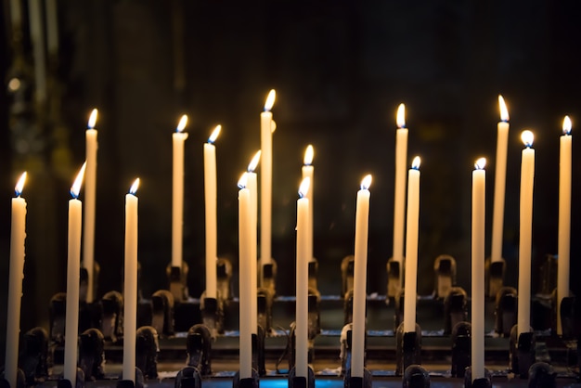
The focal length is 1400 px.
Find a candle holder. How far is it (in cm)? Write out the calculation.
Pixel: (407, 348)
Edges: (400, 375), (416, 323)
Size in pixels = √((416 - 400)² + (375 - 323)²) = 54 px
Real size ≈ 6.4 cm
Distance = focal length × real size / size in pixels = 1400 × 6.4 / 54 = 165.9 cm
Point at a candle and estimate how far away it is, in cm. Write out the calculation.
Pixel: (72, 279)
Edges: (71, 381), (85, 162)
Size in pixels = √((85 - 71)² + (381 - 162)²) = 219 px
Real size ≈ 25.0 cm
Distance = focal length × real size / size in pixels = 1400 × 25.0 / 219 = 159.8 cm
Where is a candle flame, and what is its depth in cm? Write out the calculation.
Pixel: (78, 182)
Edges: (72, 197), (85, 161)
Size in pixels = √((85 - 72)² + (197 - 161)²) = 38 px
Real size ≈ 4.3 cm
Distance = focal length × real size / size in pixels = 1400 × 4.3 / 38 = 158.4 cm
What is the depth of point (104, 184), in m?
2.10
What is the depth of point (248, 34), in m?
2.06
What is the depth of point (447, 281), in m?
1.89
